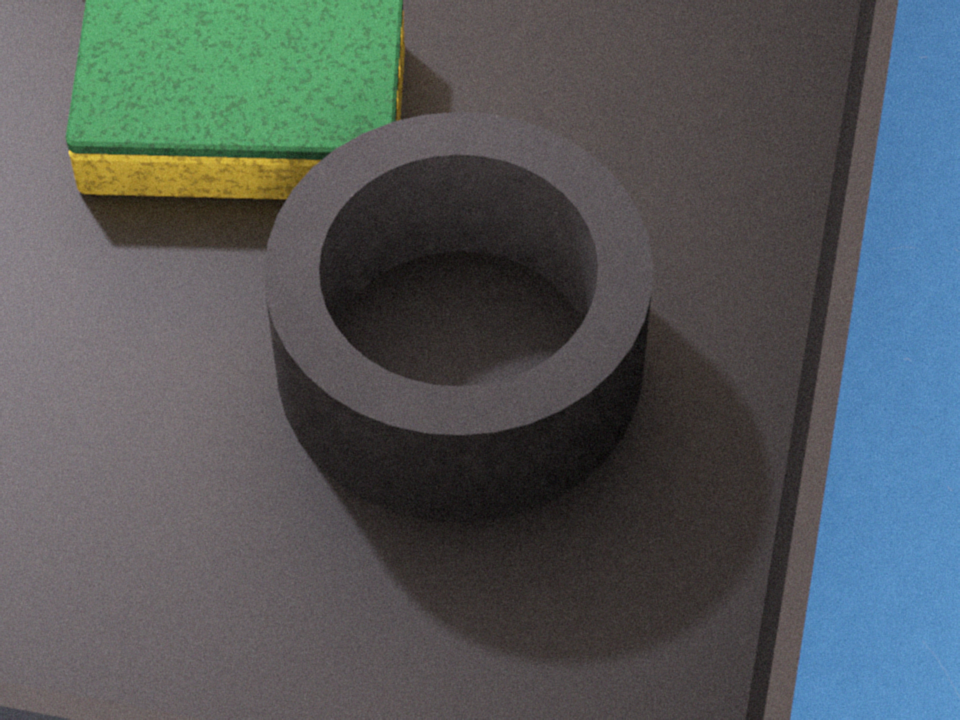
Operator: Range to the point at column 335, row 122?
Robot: 741 millimetres
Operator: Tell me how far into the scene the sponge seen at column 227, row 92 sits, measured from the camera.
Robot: 747 millimetres
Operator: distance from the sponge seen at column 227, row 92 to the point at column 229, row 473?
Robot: 117 millimetres
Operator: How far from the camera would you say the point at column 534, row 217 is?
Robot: 723 millimetres
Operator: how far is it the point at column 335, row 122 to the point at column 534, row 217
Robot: 67 millimetres
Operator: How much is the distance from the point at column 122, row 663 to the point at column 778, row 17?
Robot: 293 millimetres
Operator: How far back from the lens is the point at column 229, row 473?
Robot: 710 millimetres
